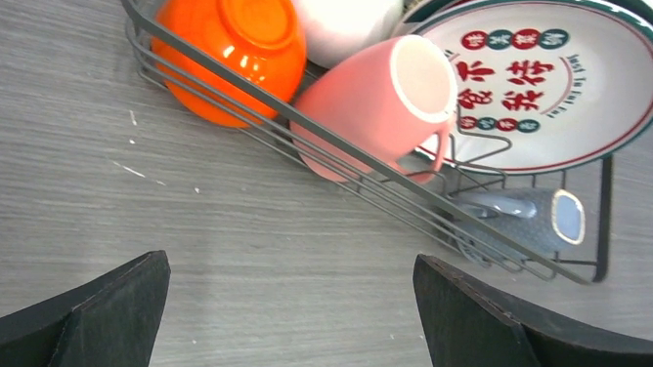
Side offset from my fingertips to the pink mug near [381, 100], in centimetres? Right by 5 centimetres.
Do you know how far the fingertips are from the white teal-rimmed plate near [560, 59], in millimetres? Approx. 267 millimetres.
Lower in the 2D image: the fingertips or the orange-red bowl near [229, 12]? The fingertips.
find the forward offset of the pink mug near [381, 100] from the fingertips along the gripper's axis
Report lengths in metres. Approx. 0.13 metres.
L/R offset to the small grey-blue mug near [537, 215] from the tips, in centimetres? Right by 19 centimetres.
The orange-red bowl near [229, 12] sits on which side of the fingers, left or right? Left.
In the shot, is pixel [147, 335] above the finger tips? No.
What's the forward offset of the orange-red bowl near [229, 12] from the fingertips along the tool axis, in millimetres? Approx. 173 millimetres.
